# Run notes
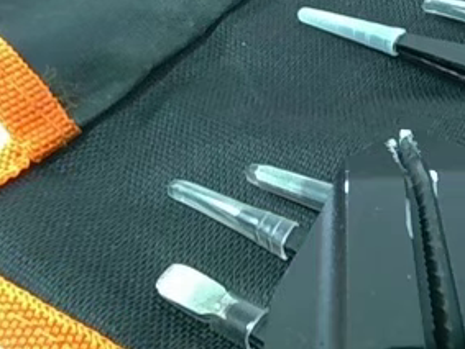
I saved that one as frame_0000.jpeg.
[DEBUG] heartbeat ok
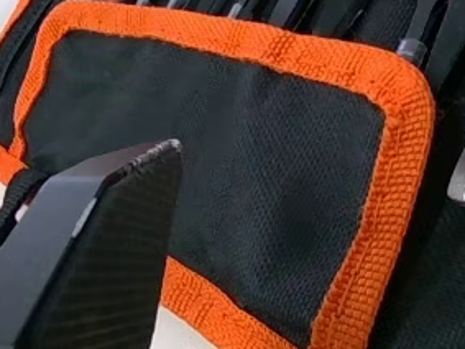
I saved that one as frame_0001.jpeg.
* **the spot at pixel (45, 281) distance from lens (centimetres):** 6.6
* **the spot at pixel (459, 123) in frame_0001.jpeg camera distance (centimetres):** 12.0
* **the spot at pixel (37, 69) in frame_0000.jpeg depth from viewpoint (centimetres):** 12.8
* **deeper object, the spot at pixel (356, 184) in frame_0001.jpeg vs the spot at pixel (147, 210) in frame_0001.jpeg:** spot at pixel (356, 184) in frame_0001.jpeg
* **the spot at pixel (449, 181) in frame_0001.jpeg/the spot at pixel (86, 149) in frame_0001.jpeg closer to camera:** spot at pixel (449, 181) in frame_0001.jpeg
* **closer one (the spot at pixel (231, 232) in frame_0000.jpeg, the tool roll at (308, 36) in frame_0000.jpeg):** spot at pixel (231, 232) in frame_0000.jpeg
